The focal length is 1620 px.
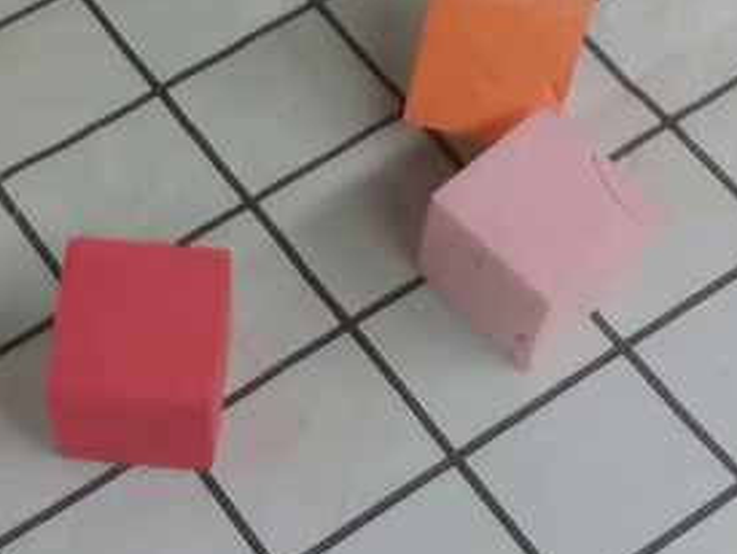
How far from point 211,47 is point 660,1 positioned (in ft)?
0.382

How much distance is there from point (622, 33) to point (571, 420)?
11.0 centimetres

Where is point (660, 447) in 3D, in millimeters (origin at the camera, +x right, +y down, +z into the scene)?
(65, 38, 371)

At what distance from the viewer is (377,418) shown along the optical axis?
1.214ft

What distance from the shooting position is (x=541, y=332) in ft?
1.193

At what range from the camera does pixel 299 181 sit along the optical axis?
1.312ft

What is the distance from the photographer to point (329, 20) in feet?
1.392

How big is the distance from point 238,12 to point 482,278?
109 mm

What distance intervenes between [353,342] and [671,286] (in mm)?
76

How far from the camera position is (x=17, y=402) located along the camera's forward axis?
367 millimetres

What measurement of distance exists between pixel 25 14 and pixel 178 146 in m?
0.058

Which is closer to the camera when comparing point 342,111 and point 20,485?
point 20,485

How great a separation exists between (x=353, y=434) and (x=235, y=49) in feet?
0.365

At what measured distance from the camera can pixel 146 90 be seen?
0.410 meters

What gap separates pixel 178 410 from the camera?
0.334 metres

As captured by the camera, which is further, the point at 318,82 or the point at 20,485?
the point at 318,82

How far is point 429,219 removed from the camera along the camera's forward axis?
0.368m

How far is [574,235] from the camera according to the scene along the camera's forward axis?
14.04 inches

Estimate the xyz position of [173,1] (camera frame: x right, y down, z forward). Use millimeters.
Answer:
(-51, -72, 425)

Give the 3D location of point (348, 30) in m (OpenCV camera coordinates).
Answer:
(-0.005, -0.064, 0.423)
